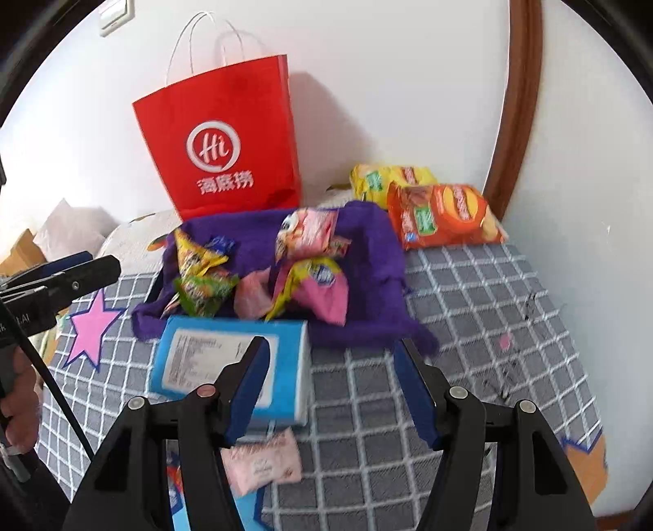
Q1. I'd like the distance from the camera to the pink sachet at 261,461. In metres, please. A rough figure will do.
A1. 0.17 m

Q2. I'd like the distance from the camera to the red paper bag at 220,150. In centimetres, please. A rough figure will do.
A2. 30 cm

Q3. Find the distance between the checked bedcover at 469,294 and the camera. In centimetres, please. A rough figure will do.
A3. 30 cm

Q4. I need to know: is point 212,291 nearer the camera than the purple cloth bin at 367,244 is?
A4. yes

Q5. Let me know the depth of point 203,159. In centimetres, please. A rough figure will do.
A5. 31 cm

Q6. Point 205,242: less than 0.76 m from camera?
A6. yes

